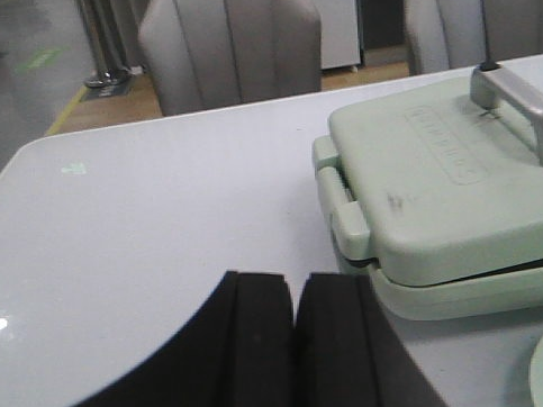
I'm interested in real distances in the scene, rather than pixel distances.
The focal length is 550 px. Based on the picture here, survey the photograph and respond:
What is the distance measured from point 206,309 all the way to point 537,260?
33.1cm

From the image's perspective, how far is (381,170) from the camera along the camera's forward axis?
1.434 feet

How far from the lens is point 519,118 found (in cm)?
44.9

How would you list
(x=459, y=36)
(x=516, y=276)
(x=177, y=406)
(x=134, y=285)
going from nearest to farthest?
(x=177, y=406)
(x=516, y=276)
(x=134, y=285)
(x=459, y=36)

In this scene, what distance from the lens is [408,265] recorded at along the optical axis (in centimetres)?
36.1

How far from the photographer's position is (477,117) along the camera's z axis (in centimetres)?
46.9

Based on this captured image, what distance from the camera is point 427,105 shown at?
51.2cm

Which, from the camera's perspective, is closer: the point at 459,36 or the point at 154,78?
the point at 459,36

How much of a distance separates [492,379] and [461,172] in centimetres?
14.6

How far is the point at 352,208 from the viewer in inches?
16.57

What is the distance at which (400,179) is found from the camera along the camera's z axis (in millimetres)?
420

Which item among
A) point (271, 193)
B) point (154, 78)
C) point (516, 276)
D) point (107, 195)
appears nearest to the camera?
point (516, 276)

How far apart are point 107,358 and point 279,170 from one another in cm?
32.2

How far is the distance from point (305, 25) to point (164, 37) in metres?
0.376

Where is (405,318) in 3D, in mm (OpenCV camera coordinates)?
(95, 82, 391)

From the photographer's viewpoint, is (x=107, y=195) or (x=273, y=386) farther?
(x=107, y=195)

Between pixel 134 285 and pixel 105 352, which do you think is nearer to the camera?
pixel 105 352

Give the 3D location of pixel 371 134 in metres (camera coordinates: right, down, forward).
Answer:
(0.090, -0.062, 0.491)

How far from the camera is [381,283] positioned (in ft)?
1.260

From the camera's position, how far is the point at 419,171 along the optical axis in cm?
42.2

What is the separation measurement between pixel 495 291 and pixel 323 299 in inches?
12.01

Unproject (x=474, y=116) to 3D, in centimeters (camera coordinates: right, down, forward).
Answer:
(17.7, -7.6, 47.2)

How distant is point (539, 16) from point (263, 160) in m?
0.975
